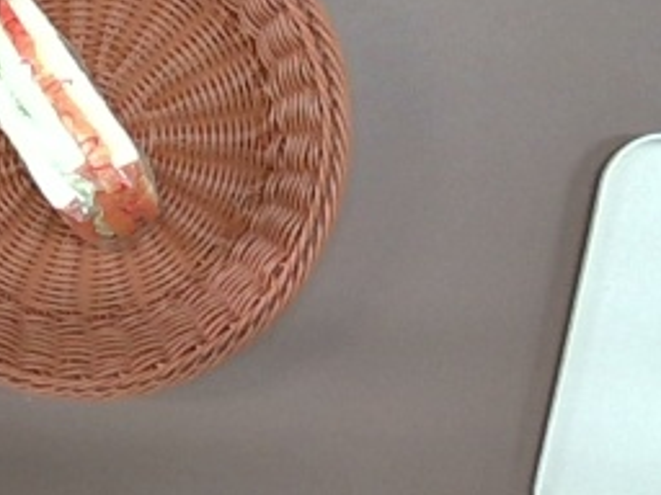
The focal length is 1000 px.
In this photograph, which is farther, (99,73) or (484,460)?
(484,460)

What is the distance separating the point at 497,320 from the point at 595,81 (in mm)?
155

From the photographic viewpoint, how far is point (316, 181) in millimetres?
577

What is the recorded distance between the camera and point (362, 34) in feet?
2.041

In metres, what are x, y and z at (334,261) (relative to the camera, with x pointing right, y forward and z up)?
(0.001, 0.639, -0.010)

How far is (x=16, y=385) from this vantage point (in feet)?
1.826

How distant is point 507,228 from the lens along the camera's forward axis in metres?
0.658

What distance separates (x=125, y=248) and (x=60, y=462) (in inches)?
5.88

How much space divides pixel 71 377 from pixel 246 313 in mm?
109

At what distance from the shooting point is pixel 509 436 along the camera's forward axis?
0.680m

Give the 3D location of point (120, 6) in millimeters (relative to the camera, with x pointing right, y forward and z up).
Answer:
(-121, 578, 138)

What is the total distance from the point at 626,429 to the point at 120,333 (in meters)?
0.338

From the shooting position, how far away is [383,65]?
627 millimetres

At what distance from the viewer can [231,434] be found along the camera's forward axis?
2.110ft

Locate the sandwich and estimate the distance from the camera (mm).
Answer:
(55, 114), 495 mm

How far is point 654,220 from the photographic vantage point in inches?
26.49

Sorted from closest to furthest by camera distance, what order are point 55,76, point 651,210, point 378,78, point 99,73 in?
1. point 55,76
2. point 99,73
3. point 378,78
4. point 651,210

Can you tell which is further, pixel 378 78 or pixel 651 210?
pixel 651 210
